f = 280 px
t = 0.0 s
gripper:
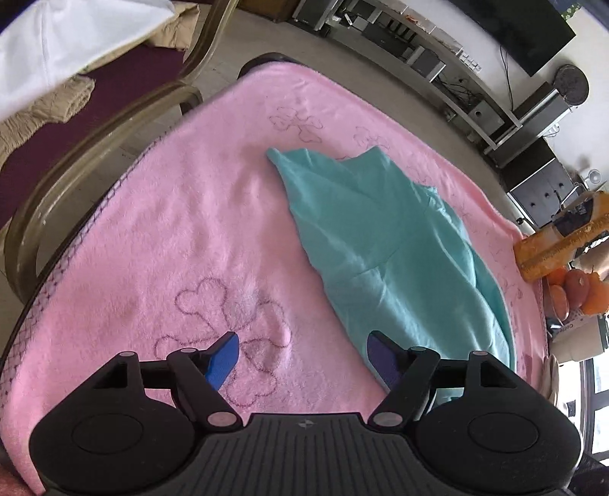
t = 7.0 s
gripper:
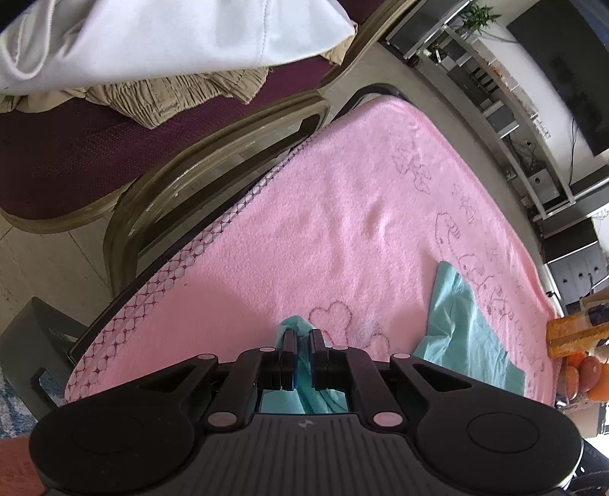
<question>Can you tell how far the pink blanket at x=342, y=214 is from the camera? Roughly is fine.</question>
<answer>~24 cm</answer>
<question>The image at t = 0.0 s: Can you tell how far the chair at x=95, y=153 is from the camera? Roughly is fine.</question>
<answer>~17 cm</answer>
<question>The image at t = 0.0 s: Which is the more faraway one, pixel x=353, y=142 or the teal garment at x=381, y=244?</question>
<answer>pixel x=353, y=142</answer>
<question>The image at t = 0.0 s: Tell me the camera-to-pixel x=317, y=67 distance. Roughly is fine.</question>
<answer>~131 cm</answer>
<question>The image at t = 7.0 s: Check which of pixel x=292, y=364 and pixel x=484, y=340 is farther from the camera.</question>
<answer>pixel x=484, y=340</answer>
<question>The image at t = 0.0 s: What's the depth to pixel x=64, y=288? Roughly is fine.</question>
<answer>~13 cm</answer>
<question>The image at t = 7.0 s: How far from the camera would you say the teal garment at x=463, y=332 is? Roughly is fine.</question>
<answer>~26 cm</answer>
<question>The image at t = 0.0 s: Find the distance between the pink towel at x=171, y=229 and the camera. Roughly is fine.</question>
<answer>~19 cm</answer>
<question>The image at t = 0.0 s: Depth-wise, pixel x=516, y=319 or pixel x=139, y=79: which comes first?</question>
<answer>pixel x=139, y=79</answer>
